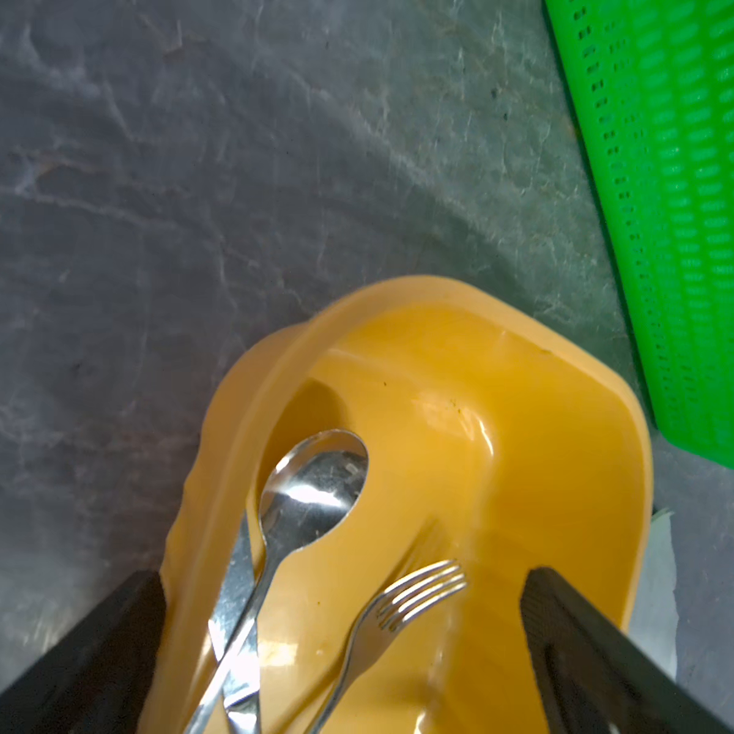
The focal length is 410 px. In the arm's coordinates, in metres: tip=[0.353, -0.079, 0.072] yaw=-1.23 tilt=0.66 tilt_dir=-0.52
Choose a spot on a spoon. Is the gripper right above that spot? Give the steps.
Spoon: pixel (313, 485)
Where the gripper would land: (253, 517)
Offset right in the image ≈ 0.020 m
Offset up in the image ≈ 0.008 m
Image right, in the arm's axes = (cos(yaw), sin(yaw)) = (cos(-1.23), sin(-1.23)) = (0.334, -0.942)
Image up, in the arm's axes = (-sin(yaw), cos(yaw)) = (0.942, 0.334)
Move = offset right × image right + offset up × image up = 0.020 × (0.334, -0.942) + 0.008 × (0.942, 0.334) = (0.014, -0.016) m
New position = tip + move = (0.353, -0.079) + (0.014, -0.016) = (0.367, -0.095) m
Length of the move = √(0.014² + (-0.016)²) = 0.021 m
Lined up (within 0.02 m)? 0.021 ≥ 0.02, so no
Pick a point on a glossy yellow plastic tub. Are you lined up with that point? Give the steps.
Glossy yellow plastic tub: pixel (501, 426)
Where the gripper would land: (253, 517)
Offset right in the image ≈ 0.113 m
Offset up in the image ≈ 0.018 m
Image right, in the arm's axes = (cos(yaw), sin(yaw)) = (cos(-1.23), sin(-1.23)) = (0.334, -0.942)
Image up, in the arm's axes = (-sin(yaw), cos(yaw)) = (0.942, 0.334)
Move = offset right × image right + offset up × image up = 0.113 × (0.334, -0.942) + 0.018 × (0.942, 0.334) = (0.055, -0.100) m
New position = tip + move = (0.353, -0.079) + (0.055, -0.100) = (0.408, -0.179) m
Length of the move = √(0.055² + (-0.100)²) = 0.114 m
Lined up (within 0.02 m)? 0.114 ≥ 0.02, so no
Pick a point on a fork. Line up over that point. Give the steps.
Fork: pixel (435, 582)
Where the gripper would land: (253, 517)
Offset right in the image ≈ 0.084 m
Offset up in the image ≈ -0.047 m
Image right, in the arm's axes = (cos(yaw), sin(yaw)) = (cos(-1.23), sin(-1.23)) = (0.334, -0.942)
Image up, in the arm's axes = (-sin(yaw), cos(yaw)) = (0.942, 0.334)
Move = offset right × image right + offset up × image up = 0.084 × (0.334, -0.942) + (-0.047) × (0.942, 0.334) = (-0.016, -0.095) m
New position = tip + move = (0.353, -0.079) + (-0.016, -0.095) = (0.337, -0.174) m
Length of the move = √((-0.016)² + (-0.095)²) = 0.096 m
Lined up to begin with (within 0.02 m)? 0.096 ≥ 0.02, so no
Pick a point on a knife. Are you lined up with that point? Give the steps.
Knife: pixel (240, 692)
Where the gripper would land: (253, 517)
Offset right in the image ≈ -0.004 m
Offset up in the image ≈ -0.059 m
Image right, in the arm's axes = (cos(yaw), sin(yaw)) = (cos(-1.23), sin(-1.23)) = (0.334, -0.942)
Image up, in the arm's axes = (-sin(yaw), cos(yaw)) = (0.942, 0.334)
Move = offset right × image right + offset up × image up = -0.004 × (0.334, -0.942) + (-0.059) × (0.942, 0.334) = (-0.057, -0.016) m
New position = tip + move = (0.353, -0.079) + (-0.057, -0.016) = (0.296, -0.095) m
Length of the move = √((-0.057)² + (-0.016)²) = 0.059 m
Lined up (within 0.02 m)? 0.059 ≥ 0.02, so no
